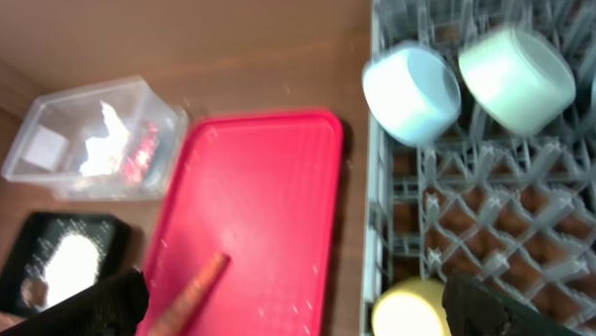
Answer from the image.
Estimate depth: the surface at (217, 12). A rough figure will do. Roughly 55 centimetres.
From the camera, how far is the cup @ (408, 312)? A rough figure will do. Roughly 26 centimetres.
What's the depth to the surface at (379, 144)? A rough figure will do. Roughly 35 centimetres.
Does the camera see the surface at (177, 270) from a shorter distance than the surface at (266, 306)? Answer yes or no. No.
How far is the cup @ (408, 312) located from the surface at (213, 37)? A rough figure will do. Roughly 57 centimetres.
